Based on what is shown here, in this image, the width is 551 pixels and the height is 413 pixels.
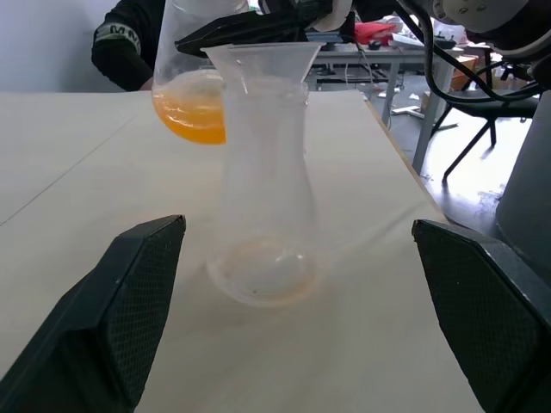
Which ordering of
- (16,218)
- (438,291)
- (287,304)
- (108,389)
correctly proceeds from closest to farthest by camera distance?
1. (108,389)
2. (438,291)
3. (287,304)
4. (16,218)

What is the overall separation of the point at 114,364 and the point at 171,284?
2.7 centimetres

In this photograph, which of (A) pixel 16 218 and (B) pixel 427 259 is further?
(A) pixel 16 218

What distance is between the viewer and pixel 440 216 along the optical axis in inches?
13.23

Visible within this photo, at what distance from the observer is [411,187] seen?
387 mm

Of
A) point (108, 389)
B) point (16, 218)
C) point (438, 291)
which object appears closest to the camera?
point (108, 389)

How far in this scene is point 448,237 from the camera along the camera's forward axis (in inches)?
3.23

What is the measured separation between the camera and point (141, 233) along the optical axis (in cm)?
7.7

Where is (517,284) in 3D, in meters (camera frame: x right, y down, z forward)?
(0.045, 0.014, 0.062)

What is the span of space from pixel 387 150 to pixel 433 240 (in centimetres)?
41.5

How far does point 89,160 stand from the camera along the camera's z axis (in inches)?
17.92

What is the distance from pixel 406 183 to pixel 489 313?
35.0 centimetres

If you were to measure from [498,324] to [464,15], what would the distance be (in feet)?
0.927

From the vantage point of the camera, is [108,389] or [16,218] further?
[16,218]

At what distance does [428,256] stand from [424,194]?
0.309 meters

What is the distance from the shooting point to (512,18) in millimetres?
258

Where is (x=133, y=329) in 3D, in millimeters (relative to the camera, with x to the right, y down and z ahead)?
(-27, 24, 66)

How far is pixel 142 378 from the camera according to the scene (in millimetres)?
70

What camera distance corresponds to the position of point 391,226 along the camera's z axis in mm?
317

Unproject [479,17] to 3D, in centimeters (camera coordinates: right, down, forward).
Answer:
(16.0, -14.9, 26.0)

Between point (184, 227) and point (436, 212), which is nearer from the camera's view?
point (184, 227)

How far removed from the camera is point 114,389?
0.062 metres

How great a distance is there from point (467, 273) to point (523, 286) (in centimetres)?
1.3
